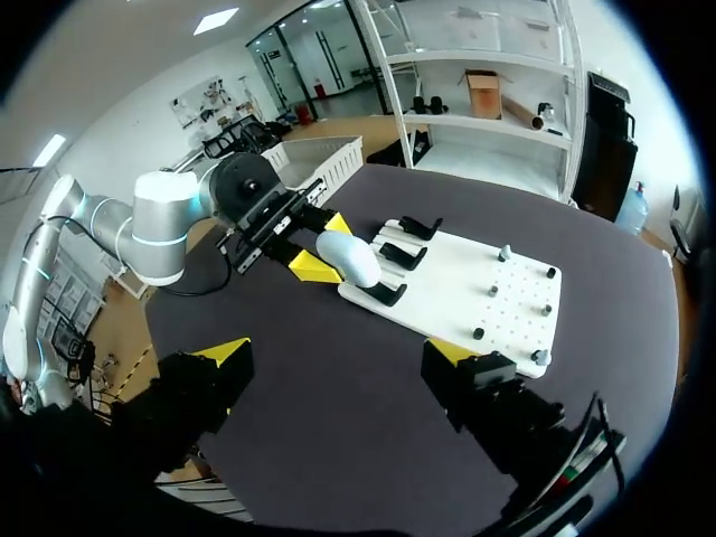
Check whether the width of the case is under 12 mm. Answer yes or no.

No

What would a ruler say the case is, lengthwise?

56 mm

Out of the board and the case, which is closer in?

The case

